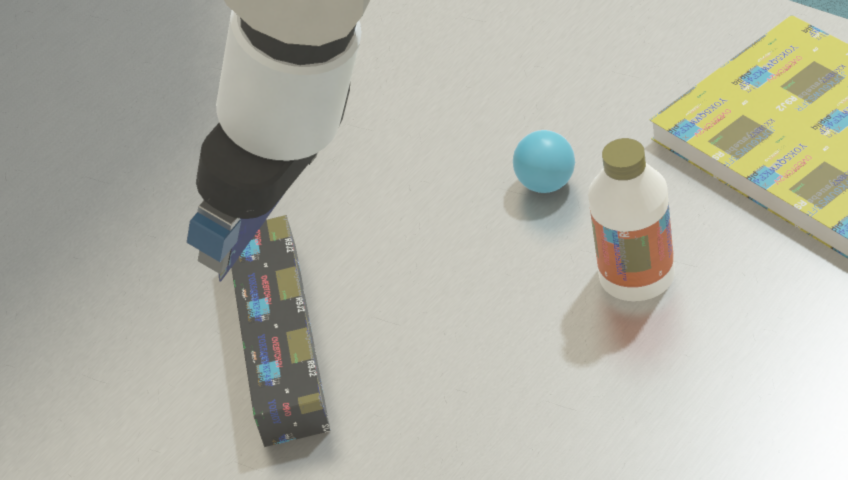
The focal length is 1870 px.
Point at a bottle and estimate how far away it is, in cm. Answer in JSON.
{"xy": [631, 224], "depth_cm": 132.3}
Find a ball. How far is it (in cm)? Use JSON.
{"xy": [543, 161], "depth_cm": 144.1}
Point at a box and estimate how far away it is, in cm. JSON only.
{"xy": [278, 337], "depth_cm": 136.2}
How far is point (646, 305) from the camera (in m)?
1.375
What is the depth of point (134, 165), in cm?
157.7
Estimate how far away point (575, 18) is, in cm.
162.2
